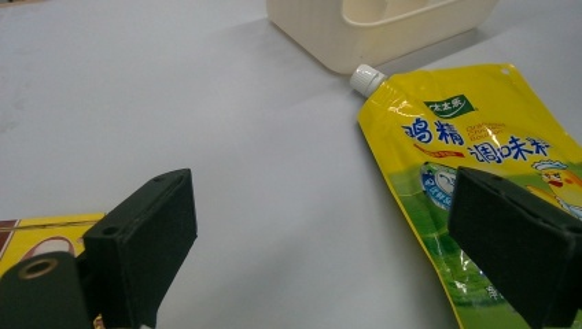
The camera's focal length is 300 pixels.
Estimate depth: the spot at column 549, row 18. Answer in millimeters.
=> 357
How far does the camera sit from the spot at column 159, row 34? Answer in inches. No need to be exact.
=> 11
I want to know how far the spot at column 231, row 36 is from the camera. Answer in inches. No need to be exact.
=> 11
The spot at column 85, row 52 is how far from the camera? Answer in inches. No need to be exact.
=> 10
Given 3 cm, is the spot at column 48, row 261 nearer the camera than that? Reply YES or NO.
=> NO
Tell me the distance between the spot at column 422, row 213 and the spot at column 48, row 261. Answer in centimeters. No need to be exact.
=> 15
